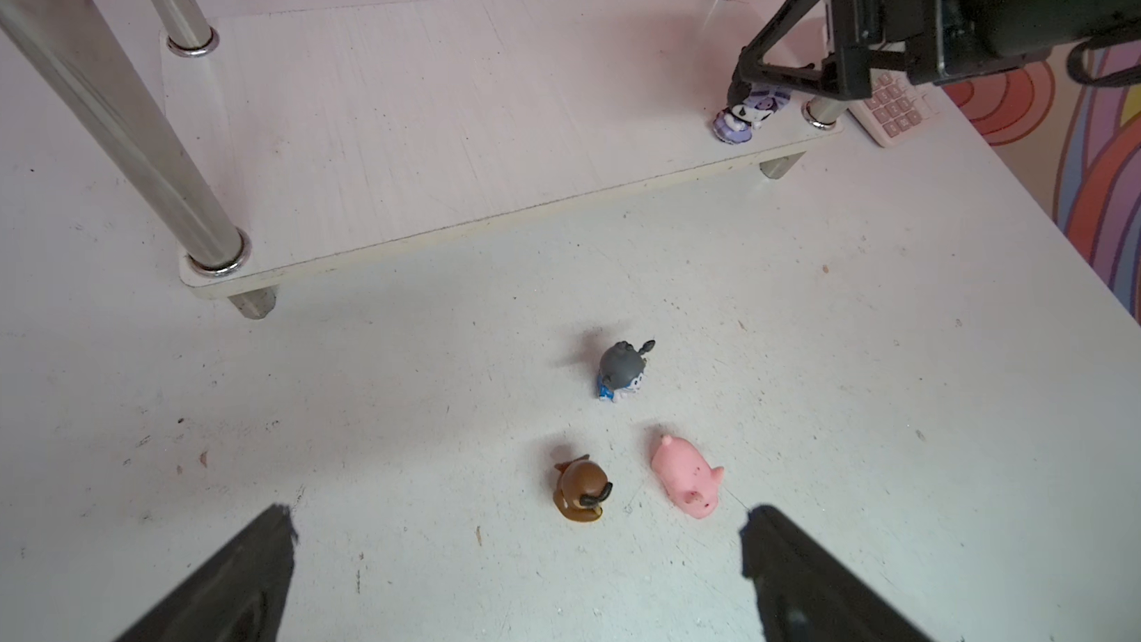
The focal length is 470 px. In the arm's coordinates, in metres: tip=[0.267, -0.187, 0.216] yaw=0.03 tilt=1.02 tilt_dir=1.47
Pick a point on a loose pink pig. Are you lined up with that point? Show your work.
Loose pink pig: pixel (689, 475)
Going straight down, the gripper lands at: (443, 554)
Gap right in the picture: about 0.145 m
Gap up in the picture: about 0.040 m
Picture right, in the arm's axes = (cos(yaw), sin(yaw)) = (cos(0.03), sin(0.03)) = (1.000, 0.030)
Picture up, in the arm's axes = (-sin(yaw), cos(yaw)) = (-0.030, 1.000)
Move = gap right * picture right + gap up * picture up = 0.145 * (1.000, 0.030) + 0.040 * (-0.030, 1.000) = (0.144, 0.044) m
Target = tip + move = (0.267, -0.187) + (0.144, 0.044) = (0.411, -0.143) m
Length of the move = sqrt(0.144^2 + 0.044^2) = 0.151 m
Lined up (within 0.02 m)? 0.151 >= 0.02, so no
